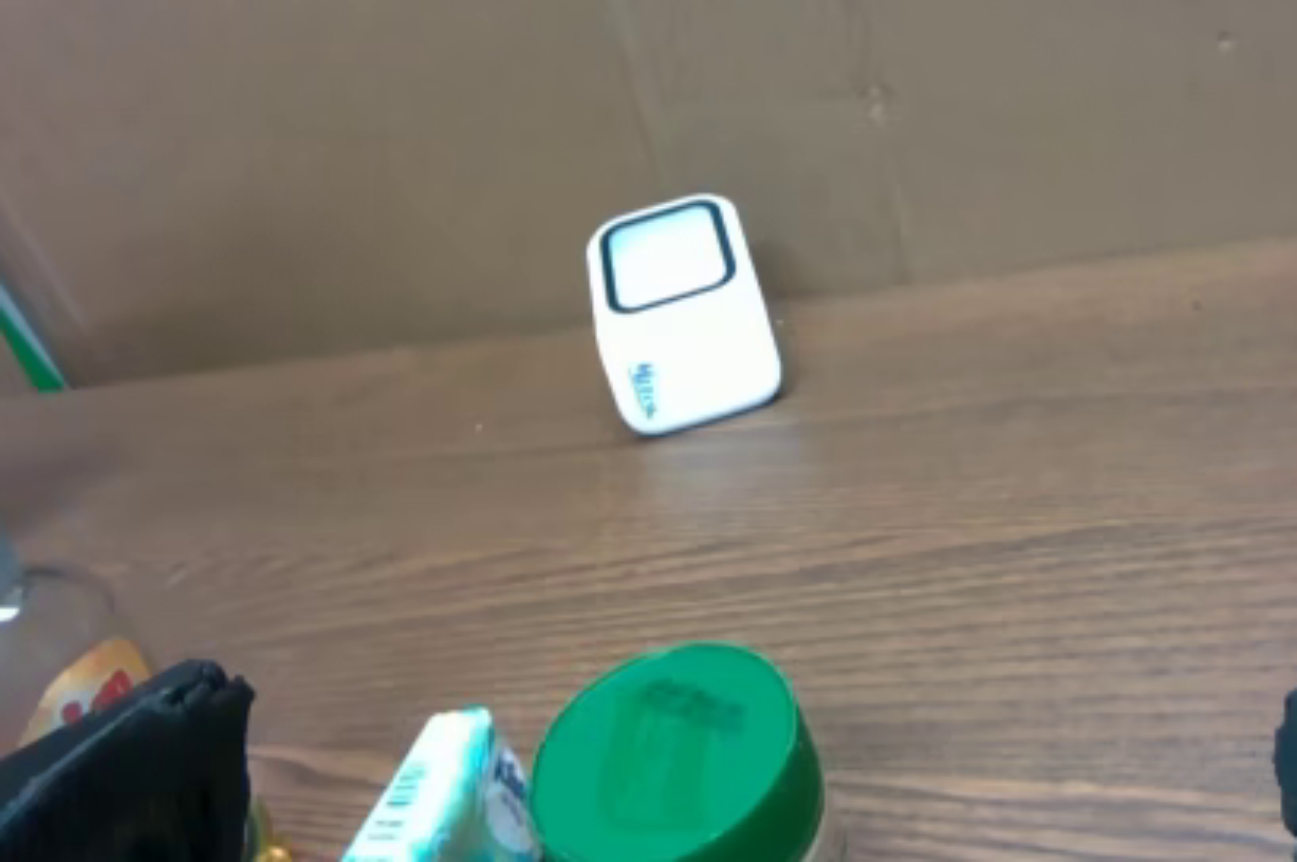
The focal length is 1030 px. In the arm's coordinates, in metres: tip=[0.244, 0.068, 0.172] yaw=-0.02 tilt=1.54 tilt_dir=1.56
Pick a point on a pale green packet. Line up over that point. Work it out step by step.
Pale green packet: at (442, 854)
Spot straight below the gripper: below the picture
Gap right in the picture ≈ -0.134 m
Gap up in the picture ≈ 0.115 m
Picture right, in the arm's axes = (cos(yaw), sin(yaw)) = (cos(-0.02), sin(-0.02)) = (1.000, -0.020)
Picture up, in the arm's axes = (-sin(yaw), cos(yaw)) = (0.020, 1.000)
Move = gap right * picture right + gap up * picture up = -0.134 * (1.000, -0.020) + 0.115 * (0.020, 1.000) = (-0.132, 0.118) m
Target = tip + move = (0.244, 0.068) + (-0.132, 0.118) = (0.112, 0.186) m
Distance to move = sqrt((-0.132)^2 + 0.118^2) = 0.177 m
Already lined up (within 0.02 m)? 0.177 >= 0.02, so no
